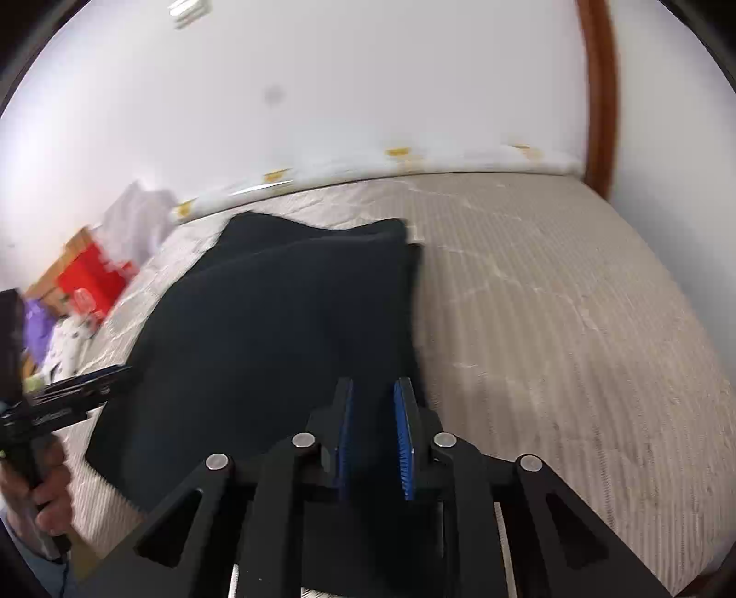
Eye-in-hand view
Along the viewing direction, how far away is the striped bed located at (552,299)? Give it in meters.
I'd estimate 0.215 meters.
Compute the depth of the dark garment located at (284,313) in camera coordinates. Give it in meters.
I'd estimate 0.184 meters.
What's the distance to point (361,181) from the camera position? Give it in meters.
It's roughly 0.468 meters from the lens.
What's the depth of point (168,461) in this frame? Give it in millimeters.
It's roughly 128 millimeters from the lens.
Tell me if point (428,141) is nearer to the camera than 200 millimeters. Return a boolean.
False
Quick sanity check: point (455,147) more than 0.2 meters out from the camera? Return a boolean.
True
